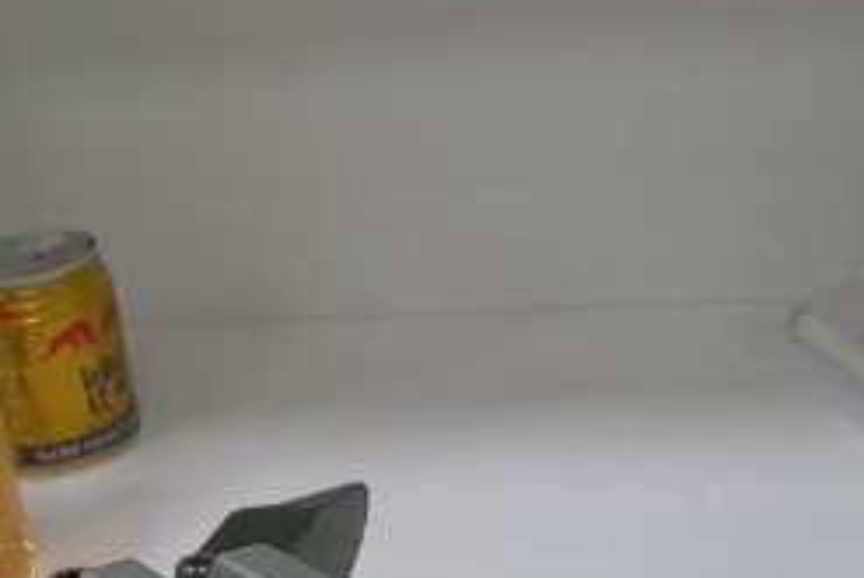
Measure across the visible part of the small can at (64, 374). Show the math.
Actual size ≈ 10.0 cm
Edges: (27, 234), (87, 458)
Size in pixels = √((87 − 27)² + (458 − 234)²) = 232 px
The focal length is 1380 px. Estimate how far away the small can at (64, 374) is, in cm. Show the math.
Distance from the camera = focal length × actual size ÷ size in pixels = 1380 × 10.0 ÷ 232 = 59.5 cm
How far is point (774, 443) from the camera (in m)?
0.587
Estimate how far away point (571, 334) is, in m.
0.697
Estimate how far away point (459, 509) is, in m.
0.555
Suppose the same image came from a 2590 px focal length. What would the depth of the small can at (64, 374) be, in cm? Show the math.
Distance from the camera = focal length × actual size ÷ size in pixels = 2590 × 10.0 ÷ 232 = 111.6 cm
